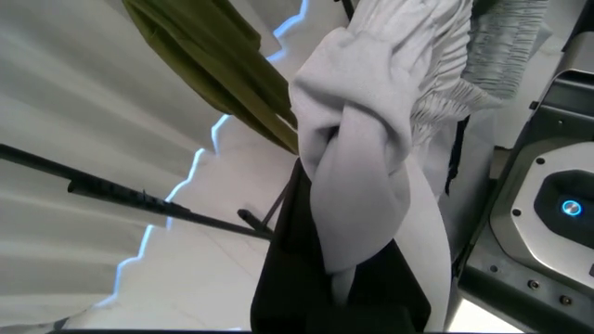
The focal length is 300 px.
Q1. From the camera, how far is the surface at (52, 204)? Tell me briefly.
A1. About 107.4 centimetres from the camera.

Q2. Measure how far the surface at (306, 42) and the surface at (502, 210) are from each other. Tell me briefly.
A2. Roughly 136.3 centimetres.

Q3. Report the point-to-point distance between the surface at (562, 211) and the surface at (52, 204). Tell me briefly.
A3. Approximately 138.8 centimetres.

Q4. Given the surface at (102, 76) and the surface at (562, 211), return the one closer to the camera. Answer in a sentence.
A4. The surface at (562, 211) is nearer the lens.

Q5. Could you estimate how far the surface at (306, 42) is from the camera? Answer in a sentence.
A5. It's 148.9 centimetres away.

